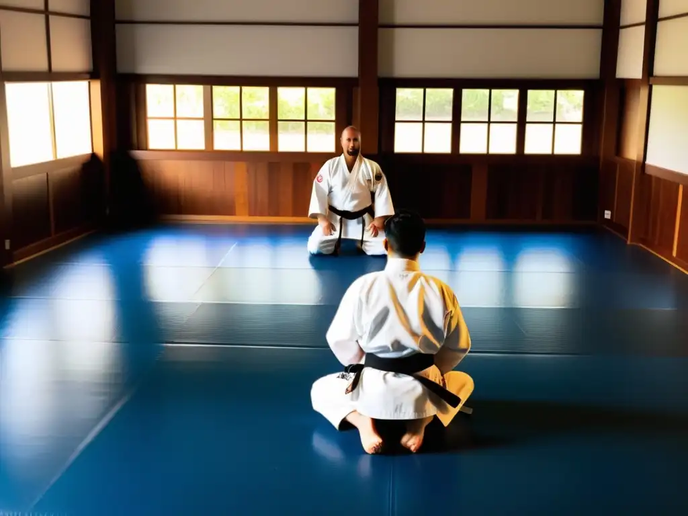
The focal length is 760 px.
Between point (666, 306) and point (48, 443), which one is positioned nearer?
point (48, 443)

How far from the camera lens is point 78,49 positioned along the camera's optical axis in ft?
24.0

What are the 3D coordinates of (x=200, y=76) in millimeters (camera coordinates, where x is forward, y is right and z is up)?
(7906, -1497, 1897)

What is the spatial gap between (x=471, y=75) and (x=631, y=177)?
191 centimetres

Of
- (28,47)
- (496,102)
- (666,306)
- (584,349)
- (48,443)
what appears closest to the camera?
(48,443)

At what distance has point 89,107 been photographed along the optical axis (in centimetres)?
767

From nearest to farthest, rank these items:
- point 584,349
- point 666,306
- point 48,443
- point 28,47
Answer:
1. point 48,443
2. point 584,349
3. point 666,306
4. point 28,47

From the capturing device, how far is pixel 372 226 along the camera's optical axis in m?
6.29

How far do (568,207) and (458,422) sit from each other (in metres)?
5.38

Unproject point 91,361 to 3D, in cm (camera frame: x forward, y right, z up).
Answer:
(393, -131, -53)

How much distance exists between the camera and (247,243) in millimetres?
6992

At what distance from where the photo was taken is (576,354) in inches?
161

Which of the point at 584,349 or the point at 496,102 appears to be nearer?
the point at 584,349

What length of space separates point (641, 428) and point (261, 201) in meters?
5.58

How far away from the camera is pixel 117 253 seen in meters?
6.46

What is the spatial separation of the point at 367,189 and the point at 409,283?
3686 mm

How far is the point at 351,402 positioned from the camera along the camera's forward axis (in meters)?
3.12

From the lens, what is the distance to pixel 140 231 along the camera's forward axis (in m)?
7.52

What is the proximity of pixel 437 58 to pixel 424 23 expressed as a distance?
0.37m

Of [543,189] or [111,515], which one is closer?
[111,515]

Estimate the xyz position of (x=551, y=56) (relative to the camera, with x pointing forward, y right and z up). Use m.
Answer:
(7.85, 2.15, 2.09)

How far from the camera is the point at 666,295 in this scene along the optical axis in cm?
527

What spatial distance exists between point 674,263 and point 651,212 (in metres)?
0.71
